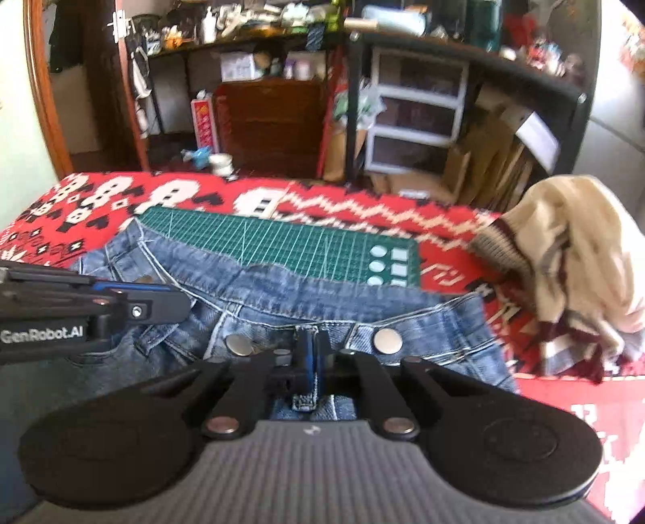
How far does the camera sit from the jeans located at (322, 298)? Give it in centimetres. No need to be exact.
21 cm
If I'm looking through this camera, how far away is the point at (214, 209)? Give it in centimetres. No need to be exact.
31 cm
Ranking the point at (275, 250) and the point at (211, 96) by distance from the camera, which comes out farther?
The point at (211, 96)
